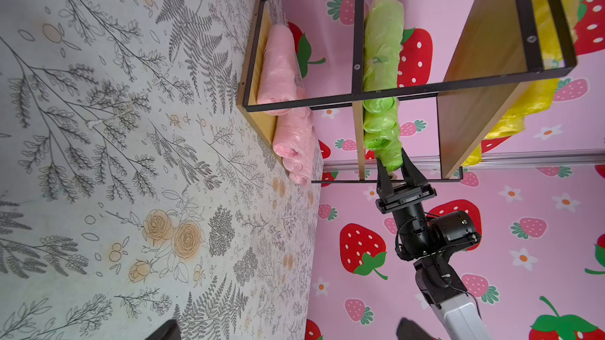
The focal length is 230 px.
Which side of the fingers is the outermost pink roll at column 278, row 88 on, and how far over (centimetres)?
2.4 centimetres to the left
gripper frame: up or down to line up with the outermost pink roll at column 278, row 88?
up
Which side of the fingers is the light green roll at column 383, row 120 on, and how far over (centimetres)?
13.8 centimetres to the right
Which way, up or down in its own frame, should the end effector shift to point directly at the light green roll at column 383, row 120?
up
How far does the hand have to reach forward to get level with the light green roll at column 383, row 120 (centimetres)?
29.7 centimetres
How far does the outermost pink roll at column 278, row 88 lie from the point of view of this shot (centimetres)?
34.6 centimetres
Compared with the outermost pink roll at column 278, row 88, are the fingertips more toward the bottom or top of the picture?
bottom
